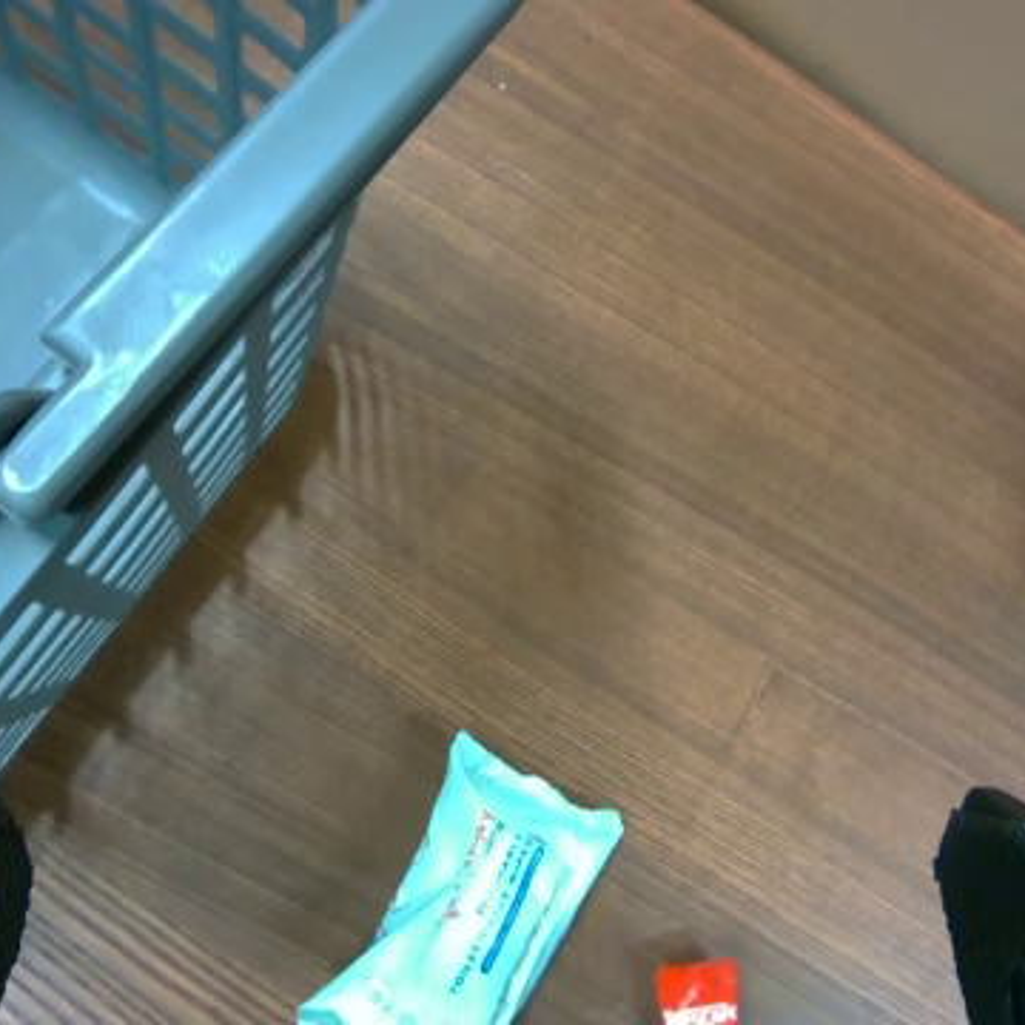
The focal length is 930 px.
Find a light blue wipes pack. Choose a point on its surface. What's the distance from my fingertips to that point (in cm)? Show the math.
Where the fingertips would meet: at (478, 842), depth ~ 9.5 cm
Light blue wipes pack: at (516, 849), depth ~ 35.9 cm
Forward = object depth - fingertip depth = 35.9 - 9.5 = 26.4 cm
Right of the fingertips ~ 1.2 cm
Down from the fingertips ~ 9.7 cm
Straight-line distance = sqrt(forward**2 + right**2 + down**2) = sqrt(26.4**2 + 1.2**2 + 9.7**2) = 28.2 cm
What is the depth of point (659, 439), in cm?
43.1
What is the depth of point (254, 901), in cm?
36.0
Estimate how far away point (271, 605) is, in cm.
38.4
